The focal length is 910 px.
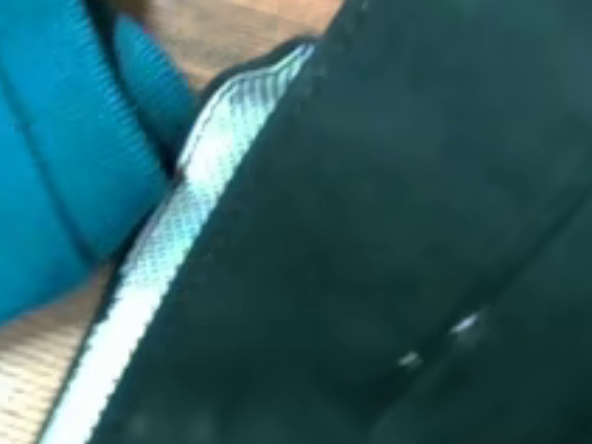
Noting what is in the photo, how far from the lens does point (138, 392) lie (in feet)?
0.509

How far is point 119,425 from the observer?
0.508 ft

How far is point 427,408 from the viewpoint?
167mm

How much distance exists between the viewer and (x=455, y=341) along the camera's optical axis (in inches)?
6.59

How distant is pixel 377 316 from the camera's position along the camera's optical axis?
0.164m

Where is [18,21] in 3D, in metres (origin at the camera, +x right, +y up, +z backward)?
(-0.046, 0.033, -0.152)

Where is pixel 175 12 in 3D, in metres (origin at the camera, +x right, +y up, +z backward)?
(-0.024, 0.042, -0.185)

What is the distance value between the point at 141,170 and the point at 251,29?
0.147 ft

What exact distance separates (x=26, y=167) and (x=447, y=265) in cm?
7.5

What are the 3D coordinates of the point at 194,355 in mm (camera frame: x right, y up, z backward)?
(-18, -23, -157)

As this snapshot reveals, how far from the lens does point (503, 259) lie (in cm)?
16.7

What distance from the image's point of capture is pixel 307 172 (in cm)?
15.8

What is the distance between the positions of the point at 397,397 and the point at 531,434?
2.7 cm

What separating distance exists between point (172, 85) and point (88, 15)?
0.062 feet

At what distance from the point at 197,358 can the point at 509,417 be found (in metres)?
0.059

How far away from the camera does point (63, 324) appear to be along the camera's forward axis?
17.3cm

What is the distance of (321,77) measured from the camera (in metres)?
0.159
